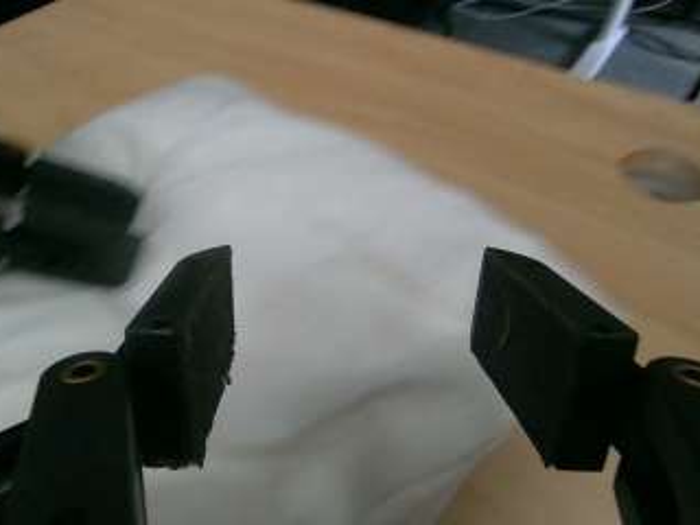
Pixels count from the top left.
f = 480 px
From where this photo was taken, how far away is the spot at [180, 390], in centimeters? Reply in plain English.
From the viewpoint of this photo, the spot at [180, 390] is 6.6 cm away.
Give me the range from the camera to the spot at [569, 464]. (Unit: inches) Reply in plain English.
The spot at [569, 464] sits 3.0 in from the camera.
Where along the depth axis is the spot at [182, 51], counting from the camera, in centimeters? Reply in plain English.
In camera coordinates, the spot at [182, 51] has a depth of 39.1 cm.
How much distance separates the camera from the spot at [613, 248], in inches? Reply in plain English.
The distance between the lens and the spot at [613, 248] is 10.2 in.
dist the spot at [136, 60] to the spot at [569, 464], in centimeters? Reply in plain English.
In the real scene, the spot at [136, 60] and the spot at [569, 464] are separated by 42.0 cm, point to point.
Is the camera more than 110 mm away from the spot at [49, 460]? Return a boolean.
false
